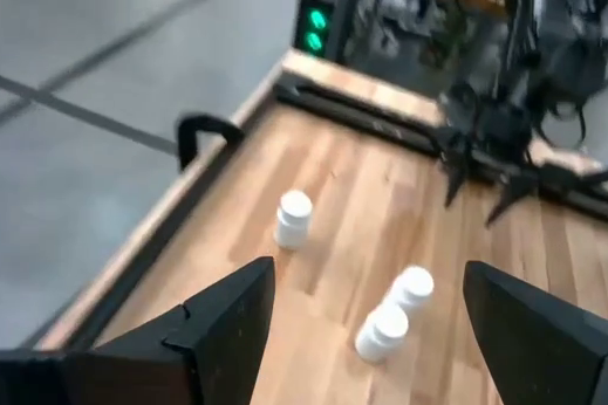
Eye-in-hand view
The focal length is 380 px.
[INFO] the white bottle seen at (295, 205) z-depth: 448 millimetres
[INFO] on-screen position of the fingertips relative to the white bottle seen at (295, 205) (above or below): below
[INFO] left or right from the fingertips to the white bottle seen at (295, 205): left
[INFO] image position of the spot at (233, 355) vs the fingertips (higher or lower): lower
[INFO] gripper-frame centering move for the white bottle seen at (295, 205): left: 65 millimetres, down: 88 millimetres
